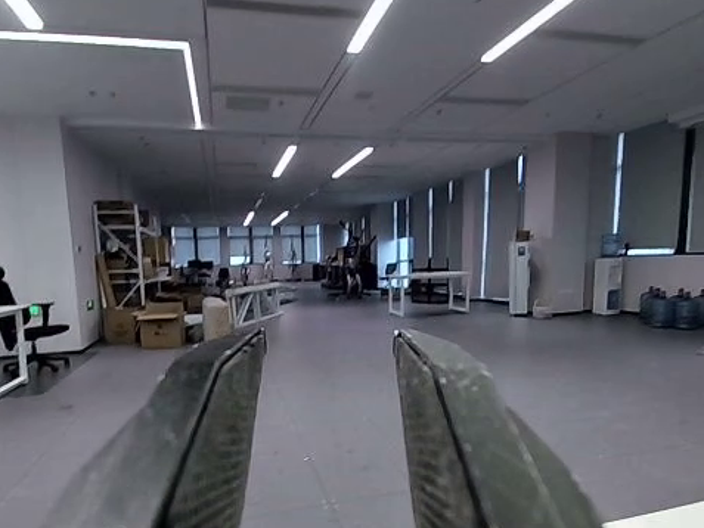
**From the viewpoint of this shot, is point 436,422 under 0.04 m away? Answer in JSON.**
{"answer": false}

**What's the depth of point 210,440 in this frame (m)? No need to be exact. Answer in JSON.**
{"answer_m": 0.06}

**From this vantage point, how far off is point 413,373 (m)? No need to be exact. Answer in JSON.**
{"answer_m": 0.08}

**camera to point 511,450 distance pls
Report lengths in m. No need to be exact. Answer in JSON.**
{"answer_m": 0.06}

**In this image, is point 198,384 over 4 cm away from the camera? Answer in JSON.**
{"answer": true}

